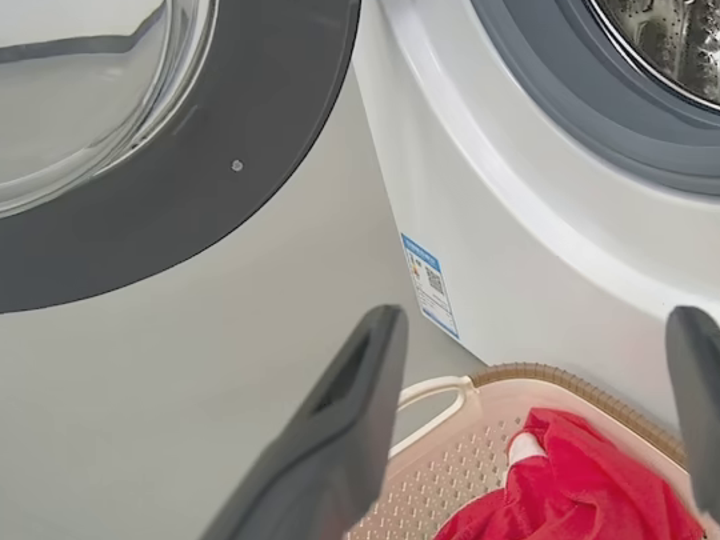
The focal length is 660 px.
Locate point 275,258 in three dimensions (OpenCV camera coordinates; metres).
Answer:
(-0.118, -0.017, 1.002)

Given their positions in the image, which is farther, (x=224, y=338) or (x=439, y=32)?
(x=224, y=338)

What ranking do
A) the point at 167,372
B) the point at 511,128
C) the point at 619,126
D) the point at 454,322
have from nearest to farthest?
1. the point at 619,126
2. the point at 511,128
3. the point at 454,322
4. the point at 167,372

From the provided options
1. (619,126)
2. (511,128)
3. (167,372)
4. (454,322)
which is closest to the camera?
(619,126)

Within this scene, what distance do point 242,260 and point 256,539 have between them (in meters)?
0.959

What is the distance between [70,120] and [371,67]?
8.97 inches

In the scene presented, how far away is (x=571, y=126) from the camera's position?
1.314ft

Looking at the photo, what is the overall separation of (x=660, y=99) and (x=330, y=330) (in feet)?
1.702

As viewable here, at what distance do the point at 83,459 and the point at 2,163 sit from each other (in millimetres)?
396

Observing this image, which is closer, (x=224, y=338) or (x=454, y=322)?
(x=454, y=322)

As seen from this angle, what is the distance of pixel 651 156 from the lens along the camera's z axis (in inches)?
13.79

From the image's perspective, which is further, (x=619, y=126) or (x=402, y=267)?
(x=402, y=267)

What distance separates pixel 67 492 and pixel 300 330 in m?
0.290

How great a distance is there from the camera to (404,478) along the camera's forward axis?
494 mm

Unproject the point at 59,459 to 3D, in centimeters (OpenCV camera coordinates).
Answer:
(-31.2, 20.2, 77.7)

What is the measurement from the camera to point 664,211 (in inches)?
14.39

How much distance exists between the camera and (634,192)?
0.381 meters

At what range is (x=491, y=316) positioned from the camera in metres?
0.598

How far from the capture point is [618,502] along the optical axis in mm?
395

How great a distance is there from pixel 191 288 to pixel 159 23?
22.51 inches

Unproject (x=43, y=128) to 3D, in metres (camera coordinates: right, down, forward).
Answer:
(-0.199, -0.091, 0.475)

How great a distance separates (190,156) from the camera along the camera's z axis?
50.5 cm

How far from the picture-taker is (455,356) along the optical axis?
2.397 feet
